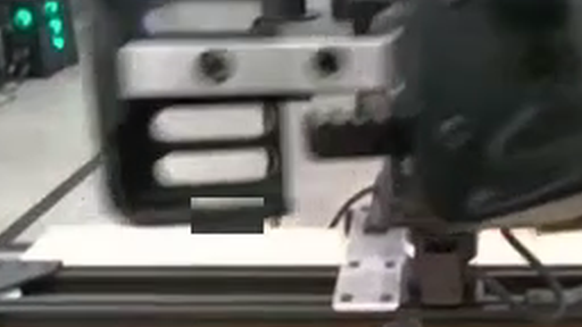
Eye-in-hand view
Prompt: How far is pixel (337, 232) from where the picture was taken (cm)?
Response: 70 cm, roughly.

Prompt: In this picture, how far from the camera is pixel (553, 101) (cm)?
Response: It's about 12 cm away.

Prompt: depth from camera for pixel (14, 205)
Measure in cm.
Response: Roughly 300 cm.

